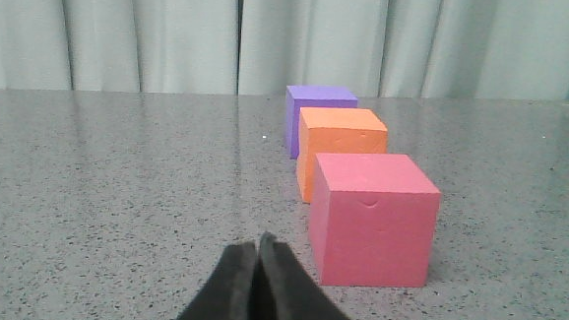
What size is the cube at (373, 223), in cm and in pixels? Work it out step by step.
Actual size ≈ 7.9 cm
Endpoints: (372, 286), (375, 155)
Size in the image = sqrt((375 - 372)^2 + (286 - 155)^2) = 131 px
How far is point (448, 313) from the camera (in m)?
0.260
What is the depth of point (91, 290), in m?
0.269
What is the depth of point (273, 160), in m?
0.461
